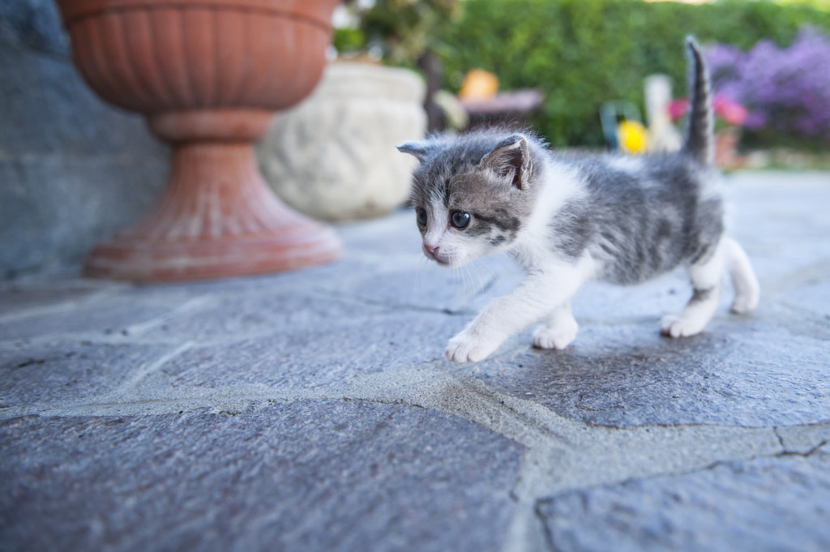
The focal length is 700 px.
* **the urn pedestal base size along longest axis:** 0.267 m.
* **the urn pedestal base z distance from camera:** 0.778 m.
